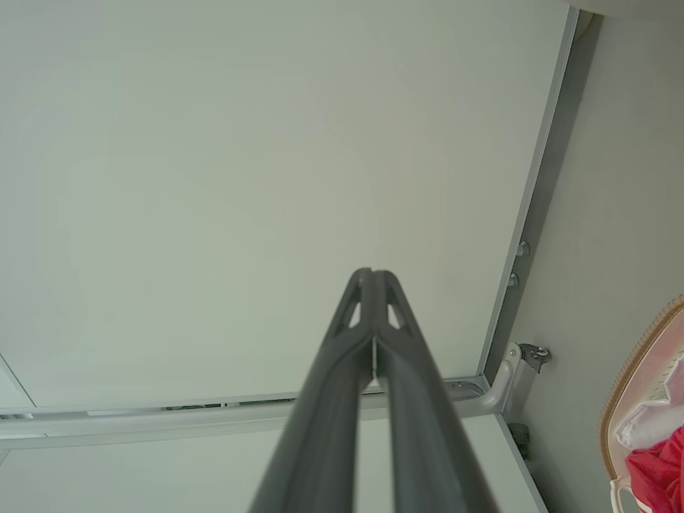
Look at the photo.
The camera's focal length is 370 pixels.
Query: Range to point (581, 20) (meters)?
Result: 0.618 meters.
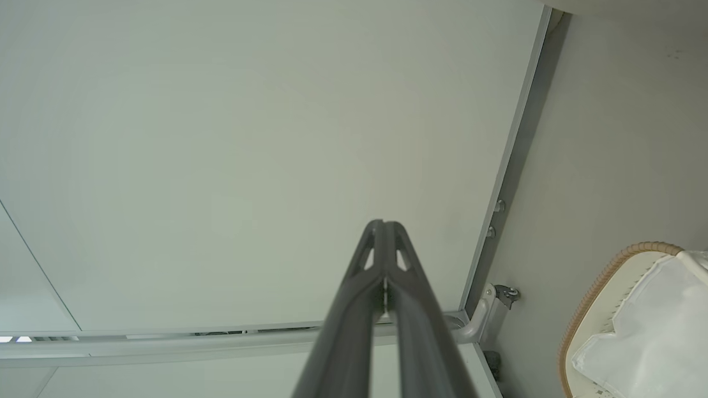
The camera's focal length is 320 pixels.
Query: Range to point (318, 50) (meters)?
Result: 0.647 meters.
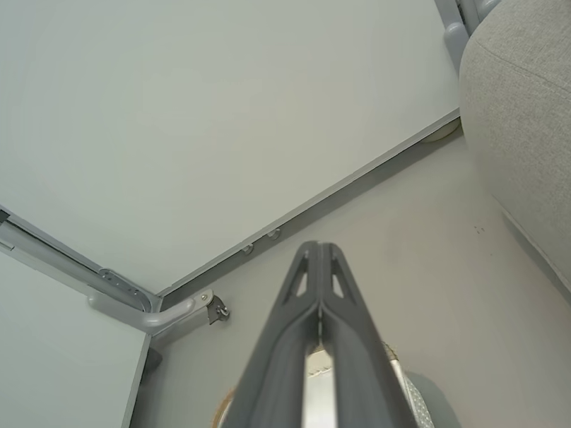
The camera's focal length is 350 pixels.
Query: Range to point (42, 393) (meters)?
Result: 0.652 meters.
